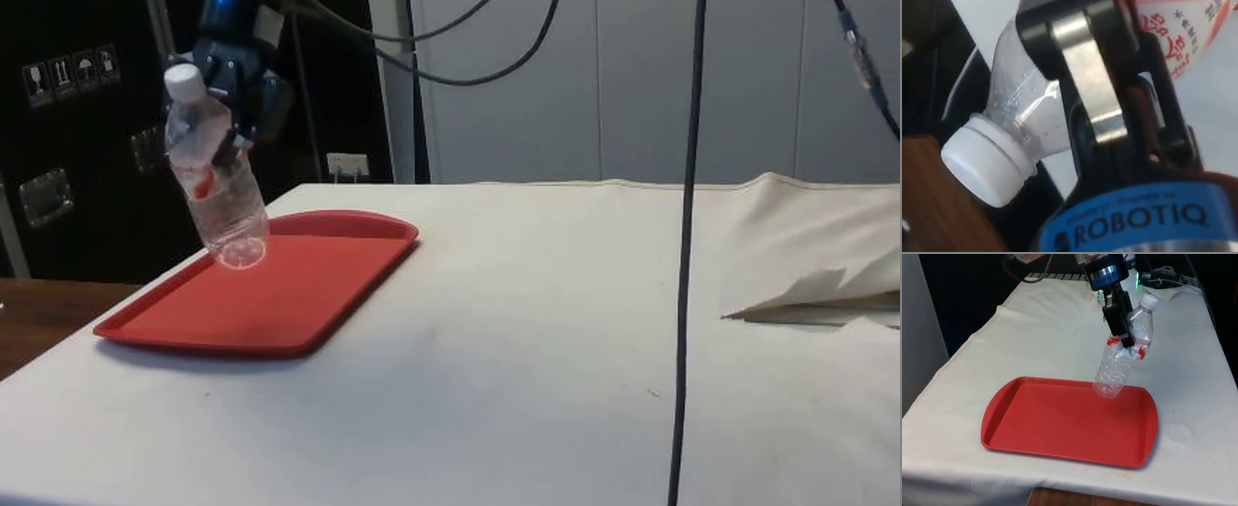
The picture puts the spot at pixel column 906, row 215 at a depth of 94.1 centimetres.
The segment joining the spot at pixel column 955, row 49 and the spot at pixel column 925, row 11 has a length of 18.0 centimetres.
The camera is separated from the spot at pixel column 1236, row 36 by 45.6 centimetres.
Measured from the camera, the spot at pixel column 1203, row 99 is 50.7 centimetres away.
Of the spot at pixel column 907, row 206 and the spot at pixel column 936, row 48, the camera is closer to the spot at pixel column 907, row 206.
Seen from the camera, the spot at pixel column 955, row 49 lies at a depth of 157.2 centimetres.
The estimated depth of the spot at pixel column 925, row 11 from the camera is 165.3 centimetres.
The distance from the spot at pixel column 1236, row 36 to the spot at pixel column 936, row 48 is 119.2 centimetres.
